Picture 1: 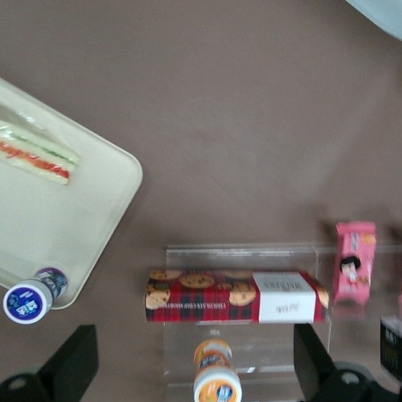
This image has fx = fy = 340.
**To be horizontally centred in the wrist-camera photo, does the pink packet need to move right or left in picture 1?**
left

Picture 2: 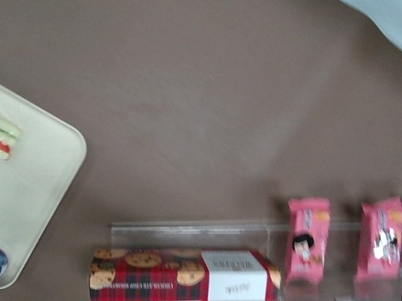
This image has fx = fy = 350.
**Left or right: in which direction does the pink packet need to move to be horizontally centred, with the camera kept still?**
left

